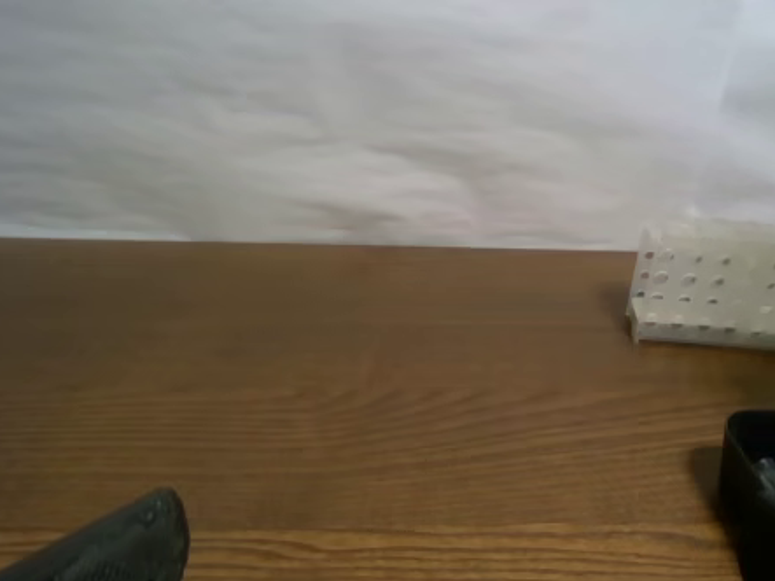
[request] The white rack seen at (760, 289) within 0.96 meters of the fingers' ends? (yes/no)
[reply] Yes.
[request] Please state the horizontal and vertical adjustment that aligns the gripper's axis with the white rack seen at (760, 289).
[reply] 0.222 meters to the right, then 0.112 meters down.
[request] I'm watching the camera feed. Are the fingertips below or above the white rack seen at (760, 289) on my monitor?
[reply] Below.
